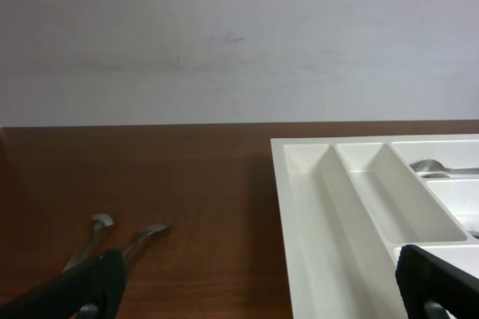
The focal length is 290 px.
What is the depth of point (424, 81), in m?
0.59
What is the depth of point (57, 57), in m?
0.55
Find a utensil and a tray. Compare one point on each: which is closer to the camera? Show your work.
Utensil: at (104, 221), depth ≈ 35.2 cm
Tray: at (362, 208), depth ≈ 30.9 cm
Depths: 30.9 < 35.2
Closer to the camera: tray
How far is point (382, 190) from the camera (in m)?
0.41
